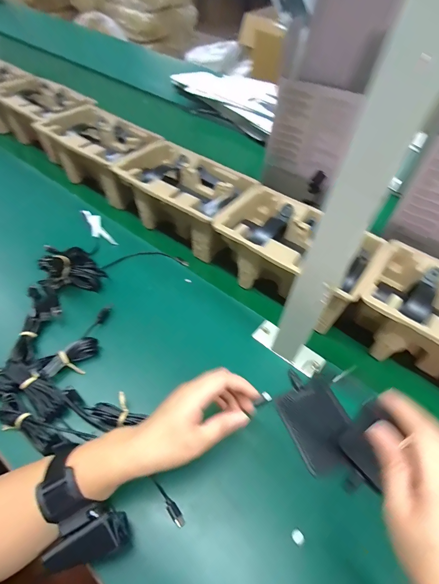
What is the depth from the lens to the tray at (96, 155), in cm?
67.5
